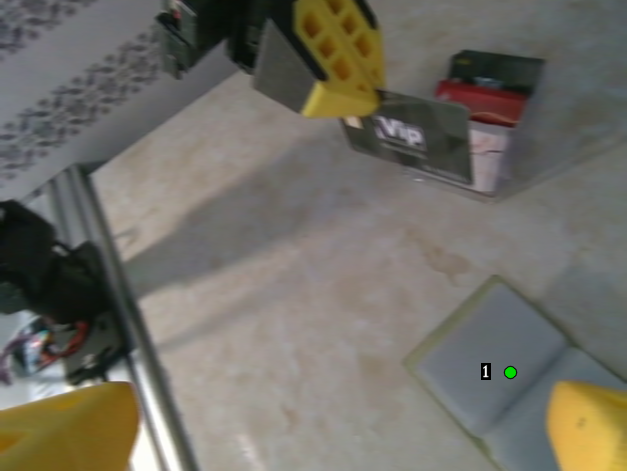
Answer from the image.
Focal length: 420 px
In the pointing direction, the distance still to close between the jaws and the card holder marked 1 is 16 centimeters.
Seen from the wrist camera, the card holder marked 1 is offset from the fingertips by 12 centimeters right.
